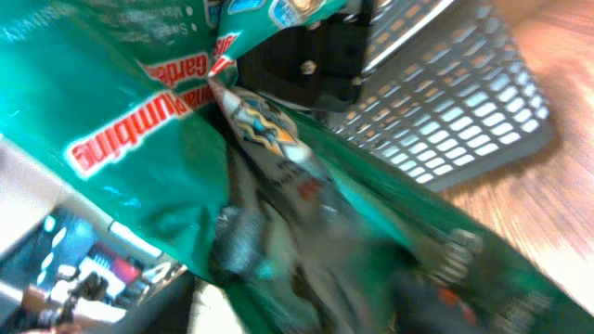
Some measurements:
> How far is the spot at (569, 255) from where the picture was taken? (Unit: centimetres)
Looks like 33.5 cm.
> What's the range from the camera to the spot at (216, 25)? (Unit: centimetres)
The depth is 11.1 cm.
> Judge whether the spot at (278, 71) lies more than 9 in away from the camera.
no
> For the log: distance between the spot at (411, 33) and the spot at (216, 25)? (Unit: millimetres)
About 311 mm.
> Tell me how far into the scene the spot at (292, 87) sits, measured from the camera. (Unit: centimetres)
Looks like 16.2 cm.
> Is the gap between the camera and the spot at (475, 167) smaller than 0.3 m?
no
